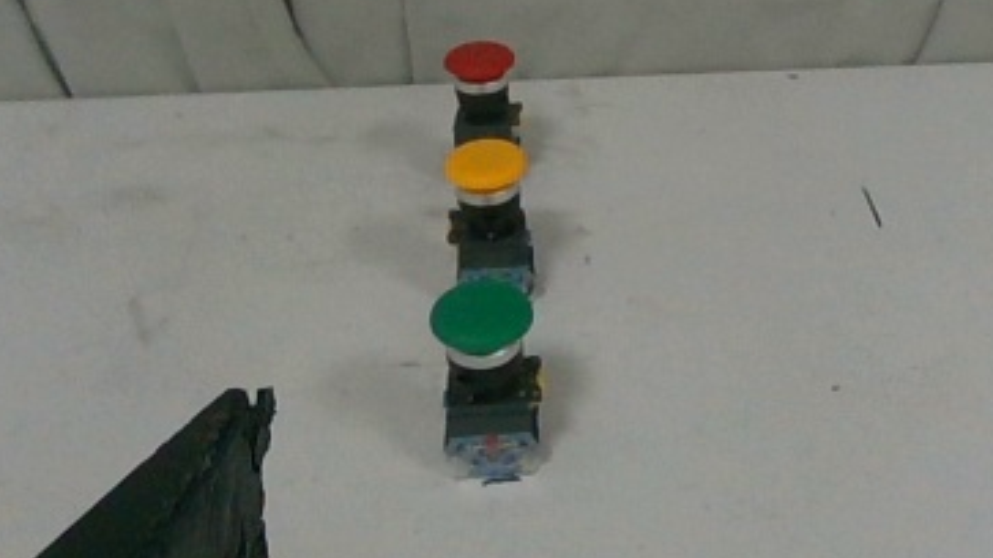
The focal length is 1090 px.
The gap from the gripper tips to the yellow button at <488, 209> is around 397 mm.
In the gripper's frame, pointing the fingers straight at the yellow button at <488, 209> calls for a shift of 50 mm to the left and 201 mm down.
